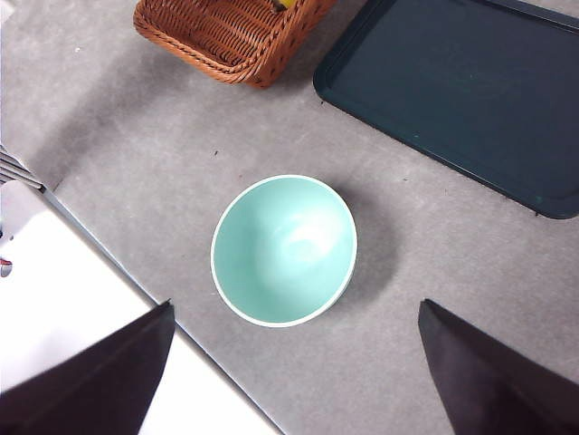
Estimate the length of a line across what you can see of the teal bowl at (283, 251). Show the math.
Real size ≈ 12.0 cm
Edges: (284, 175), (284, 327)
Apparent size = 327 - 175 = 152 px
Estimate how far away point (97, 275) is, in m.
0.427
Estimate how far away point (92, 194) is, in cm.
46.5
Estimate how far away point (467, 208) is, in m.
0.331
